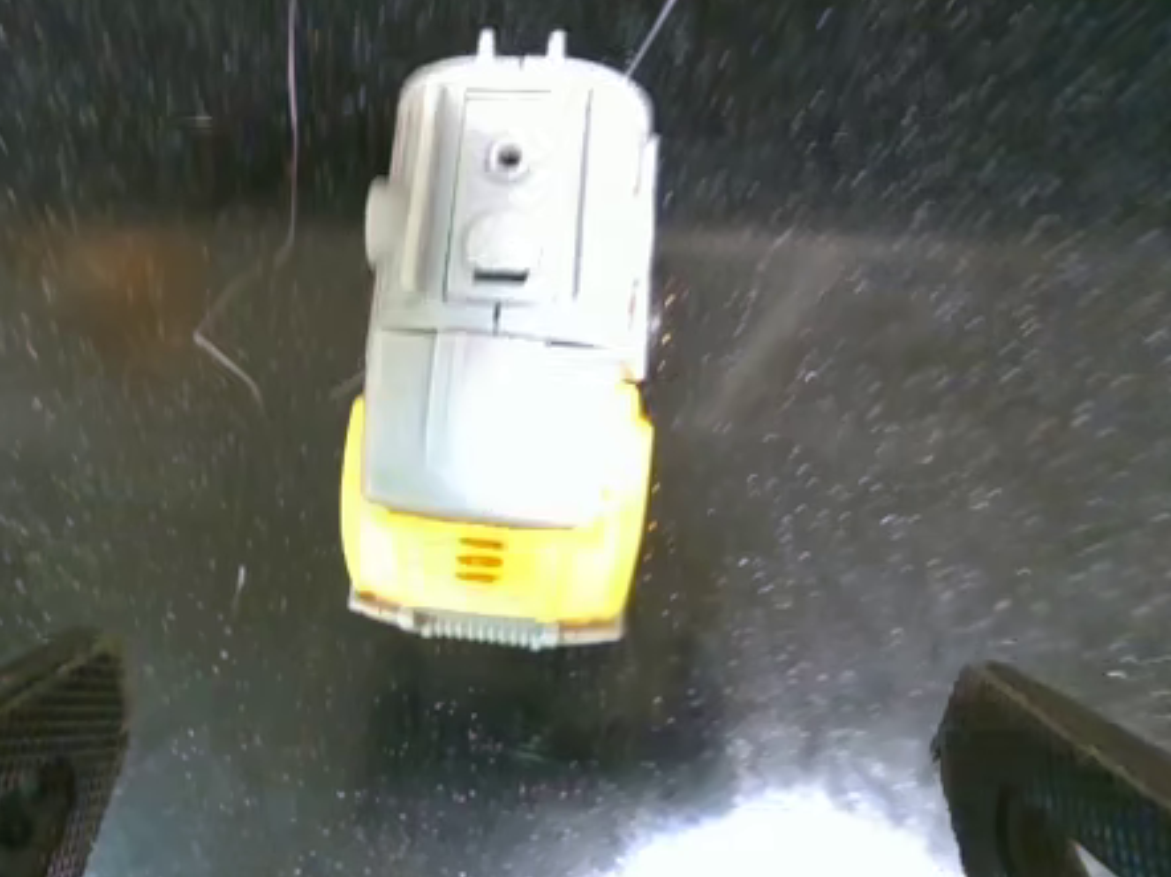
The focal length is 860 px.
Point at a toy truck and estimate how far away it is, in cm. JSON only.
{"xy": [504, 359], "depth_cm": 13.7}
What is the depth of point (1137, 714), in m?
0.18
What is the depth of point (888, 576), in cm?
19.2
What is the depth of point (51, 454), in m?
0.21
